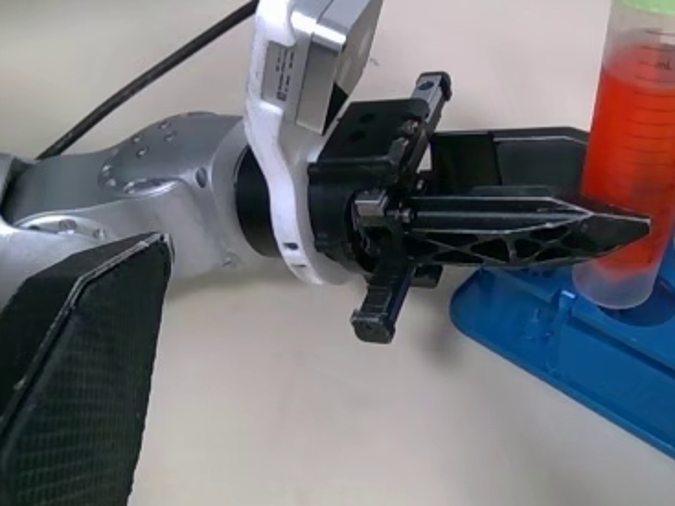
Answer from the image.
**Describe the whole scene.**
A silver robot arm with a black gripper reaches across a pale surface toward a clear tube of red liquid. The tube stands in a blue holder on the right, and a dark, pointed finger shows at the lower left. A black cable runs across the top left.

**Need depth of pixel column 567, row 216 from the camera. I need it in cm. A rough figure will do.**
20 cm

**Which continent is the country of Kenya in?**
Kenya is in Africa.

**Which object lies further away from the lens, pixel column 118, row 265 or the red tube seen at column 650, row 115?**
The red tube seen at column 650, row 115

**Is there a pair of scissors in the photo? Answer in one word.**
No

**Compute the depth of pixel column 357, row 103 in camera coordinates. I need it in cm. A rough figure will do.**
26 cm

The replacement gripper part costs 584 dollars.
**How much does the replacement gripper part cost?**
The replacement gripper part costs 584 dollars.

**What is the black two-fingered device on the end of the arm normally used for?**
It is normally used for gripping and holding objects.

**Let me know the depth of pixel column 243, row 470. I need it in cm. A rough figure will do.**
26 cm

